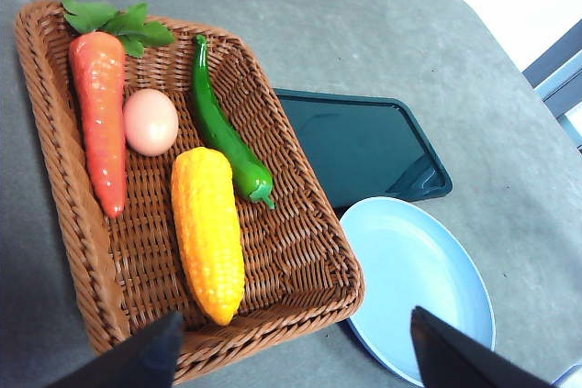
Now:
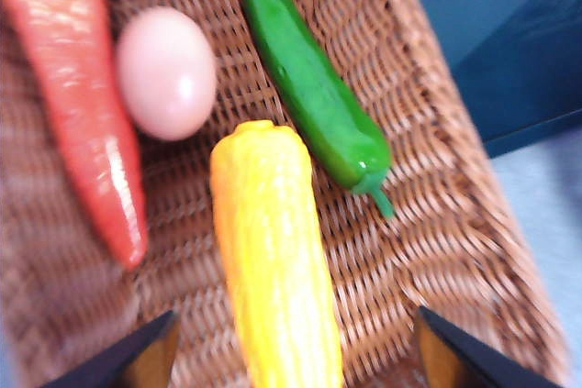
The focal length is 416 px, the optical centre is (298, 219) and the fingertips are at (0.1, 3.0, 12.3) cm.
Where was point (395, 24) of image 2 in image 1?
[274, 122]
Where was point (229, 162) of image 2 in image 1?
[189, 160]
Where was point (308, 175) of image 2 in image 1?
[231, 175]
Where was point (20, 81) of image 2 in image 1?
[68, 104]
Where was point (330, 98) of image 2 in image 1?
[240, 150]
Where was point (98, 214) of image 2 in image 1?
[100, 180]
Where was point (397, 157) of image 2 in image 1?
[276, 187]
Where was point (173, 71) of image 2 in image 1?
[157, 117]
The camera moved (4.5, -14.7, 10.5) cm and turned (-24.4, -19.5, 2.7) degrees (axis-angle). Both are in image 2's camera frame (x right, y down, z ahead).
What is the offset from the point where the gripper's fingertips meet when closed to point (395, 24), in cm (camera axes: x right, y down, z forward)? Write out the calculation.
Match in image 1: (274, 122)
Lens distortion: small
Without the rotation = (274, 122) rotated by (24.4, 19.5, -2.7) degrees = (422, -114)
Disparity in y = -114 - 24 = -138 px
Pixels from centre = -114 - 219 = -333 px
Depth = (focal length * move down - pixels from centre * move ahead) / disparity = (416 * (-14.7) - (-333) * 10.5) / (-138) = (-6115.2 - (-3496.5)) / (-138) = -2618.7 / (-138) = 19.0 cm
Right of the camera = (x - centre x) * depth / focal length = (395 - 298) * 19.0 / 416 = 4.4 cm
Down from the camera = (y - centre y) * depth / focal length = (24 - 219) * 19.0 / 416 = -8.9 cm
Offset = (right, down, depth) - fingertips = (4.4, -8.9, 19.0) - (0.1, 3.0, 12.3) = (4.3, -11.9, 6.7) cm
Would the fingertips close on that exact spot? no
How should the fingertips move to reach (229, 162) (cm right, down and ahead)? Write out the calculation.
Match in image 1: (189, 160)
Lens distortion: small
Without the rotation = (189, 160) rotated by (24.4, 19.5, -2.7) degrees = (322, -39)
Disparity in y = -39 - 162 = -201 px
Pixels from centre = -39 - 219 = -258 px
Depth = (focal length * move down - pixels from centre * move ahead) / disparity = (416 * (-14.7) - (-258) * 10.5) / (-201) = (-6115.2 - (-2709)) / (-201) = -3406.2 / (-201) = 16.9 cm
Right of the camera = (x - centre x) * depth / focal length = (229 - 298) * 16.9 / 416 = -2.8 cm
Down from the camera = (y - centre y) * depth / focal length = (162 - 219) * 16.9 / 416 = -2.3 cm
Offset = (right, down, depth) - fingertips = (-2.8, -2.3, 16.9) - (0.1, 3.0, 12.3) = (-2.9, -5.3, 4.6) cm
Would the fingertips close on that exact spot? no
